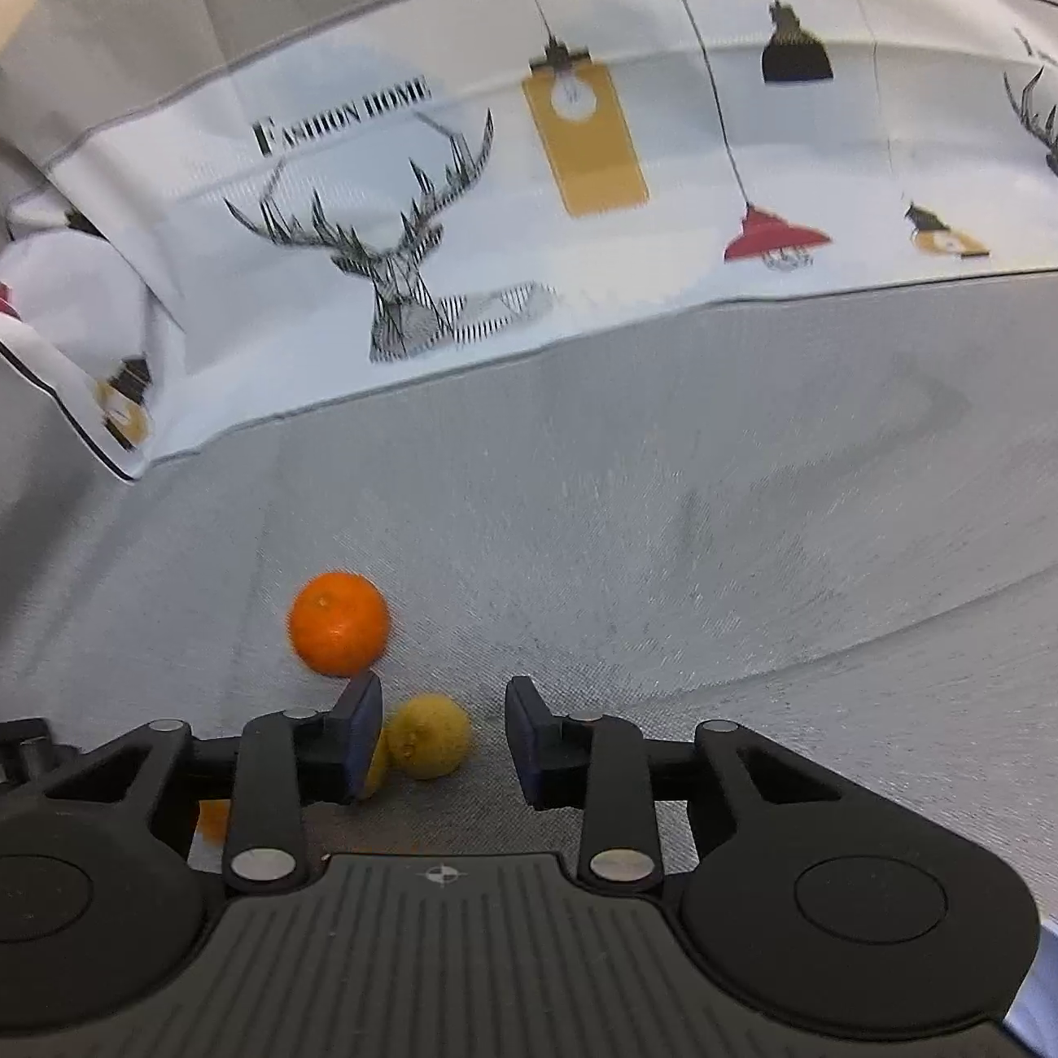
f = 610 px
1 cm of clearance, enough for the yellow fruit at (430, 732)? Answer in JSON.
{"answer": false}
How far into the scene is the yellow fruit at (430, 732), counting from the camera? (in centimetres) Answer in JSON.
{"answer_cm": 17.8}
